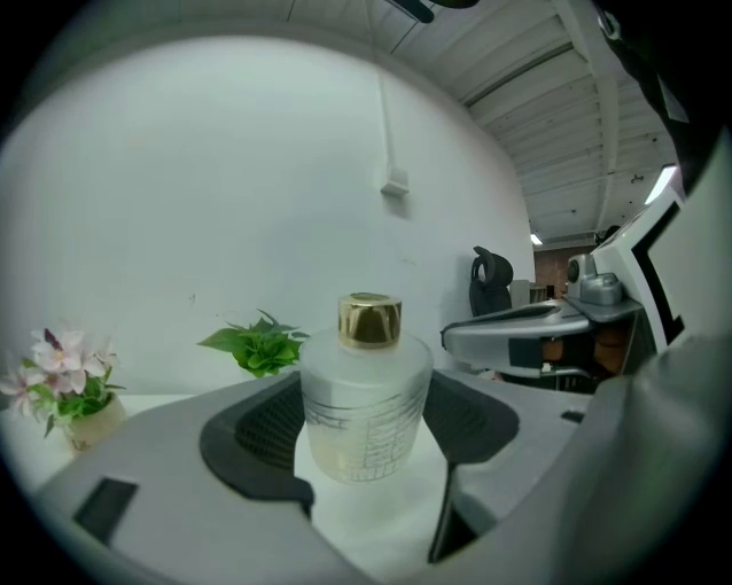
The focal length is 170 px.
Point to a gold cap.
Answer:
(368, 319)

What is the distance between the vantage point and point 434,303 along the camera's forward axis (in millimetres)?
589

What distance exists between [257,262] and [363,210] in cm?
30.9

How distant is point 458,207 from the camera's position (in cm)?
69.1

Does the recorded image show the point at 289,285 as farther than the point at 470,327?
Yes

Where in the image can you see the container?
(364, 402)

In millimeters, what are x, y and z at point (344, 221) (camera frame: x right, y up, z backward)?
(-56, 188, -437)

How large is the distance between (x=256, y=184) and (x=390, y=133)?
53.7 centimetres

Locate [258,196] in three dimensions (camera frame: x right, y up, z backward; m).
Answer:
(-0.252, 0.225, -0.337)

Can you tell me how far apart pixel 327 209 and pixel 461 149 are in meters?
0.995

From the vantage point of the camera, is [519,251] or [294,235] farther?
[519,251]

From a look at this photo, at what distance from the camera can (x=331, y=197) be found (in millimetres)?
420

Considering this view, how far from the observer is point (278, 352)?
26.6cm

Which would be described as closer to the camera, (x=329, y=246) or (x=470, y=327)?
(x=470, y=327)

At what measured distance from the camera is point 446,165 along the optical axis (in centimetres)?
67.6

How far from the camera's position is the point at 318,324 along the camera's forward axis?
1.322 feet

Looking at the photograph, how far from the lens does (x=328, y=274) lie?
1.369 ft

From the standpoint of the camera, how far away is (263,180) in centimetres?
34.0

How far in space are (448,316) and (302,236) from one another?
0.571 m
